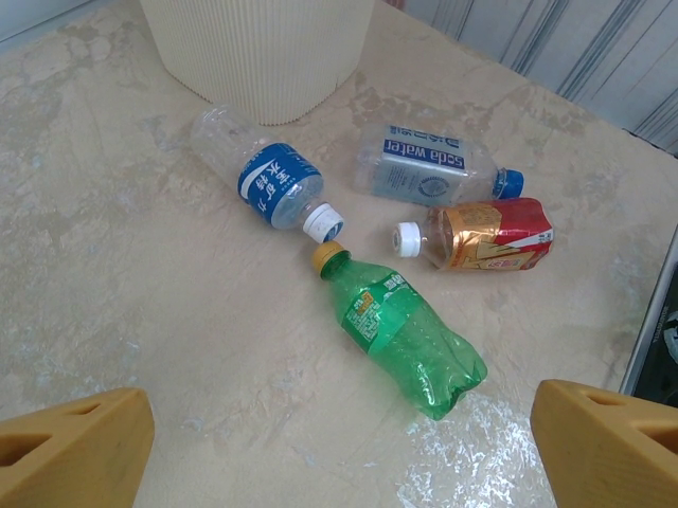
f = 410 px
What is the Euclidean distance from the gripper fingertips to the blue-labelled bottle located at (265,180)?
26.9 cm

State the gripper-frame displacement from the fingertips to the bin located at (254,53).
left by 7.3 cm / up by 7.0 cm / forward by 32.6 cm

how far ahead along the gripper direction is the green bottle located at (408,328)
16.9 cm

How far apart sideways are the gripper tips and the green bottle located at (408,328), and in what direction?
right by 5.0 cm

How far in front of the tool tip does the red-and-gold bottle located at (481,235) sit along the gripper's pointing direction, ignoring sideways offset?
24.3 cm

what's the side-to-side gap from the fingers to the red-and-gold bottle located at (481,235)
right by 11.8 cm

